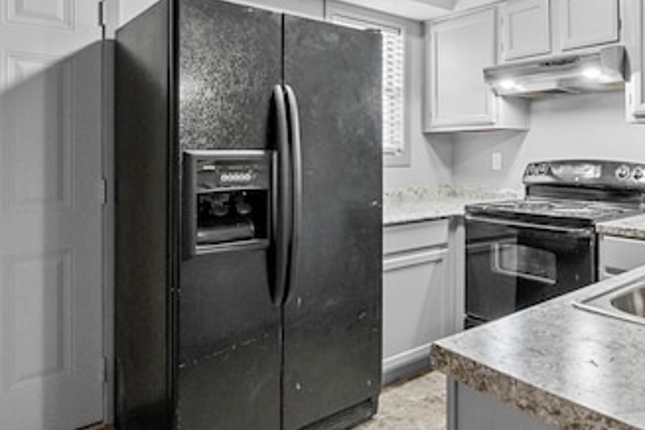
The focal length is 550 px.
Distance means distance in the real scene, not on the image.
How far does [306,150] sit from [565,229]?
4.32 ft

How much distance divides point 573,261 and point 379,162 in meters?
1.05

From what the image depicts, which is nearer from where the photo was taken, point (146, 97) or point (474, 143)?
point (146, 97)

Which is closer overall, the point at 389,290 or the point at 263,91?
the point at 263,91

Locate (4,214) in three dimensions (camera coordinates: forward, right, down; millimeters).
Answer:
(2491, -1275, -24)

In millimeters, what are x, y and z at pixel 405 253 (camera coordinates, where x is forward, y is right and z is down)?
(2839, 445, 191)

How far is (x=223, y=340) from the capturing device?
2116 mm

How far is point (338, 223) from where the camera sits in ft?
7.72

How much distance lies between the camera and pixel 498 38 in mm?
3189

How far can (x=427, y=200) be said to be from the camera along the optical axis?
3801 mm

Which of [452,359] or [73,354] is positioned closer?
[452,359]

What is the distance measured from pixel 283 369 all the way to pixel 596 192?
2024mm

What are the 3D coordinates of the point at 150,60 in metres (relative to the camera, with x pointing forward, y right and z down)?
(2.13, -0.63, -0.59)

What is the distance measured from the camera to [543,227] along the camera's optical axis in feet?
8.67

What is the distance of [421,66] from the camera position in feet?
12.5

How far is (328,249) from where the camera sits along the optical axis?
7.68ft

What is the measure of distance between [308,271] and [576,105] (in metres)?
2.00

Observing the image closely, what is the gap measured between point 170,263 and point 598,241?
6.02ft

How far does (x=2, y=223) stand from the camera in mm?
2491

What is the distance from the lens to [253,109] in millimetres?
2085

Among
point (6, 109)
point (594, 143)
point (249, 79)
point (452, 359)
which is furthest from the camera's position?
point (594, 143)

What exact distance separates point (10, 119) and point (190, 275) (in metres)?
1.12

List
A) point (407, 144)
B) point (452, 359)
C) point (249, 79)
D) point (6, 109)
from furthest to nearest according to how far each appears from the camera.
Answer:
point (407, 144) → point (6, 109) → point (249, 79) → point (452, 359)
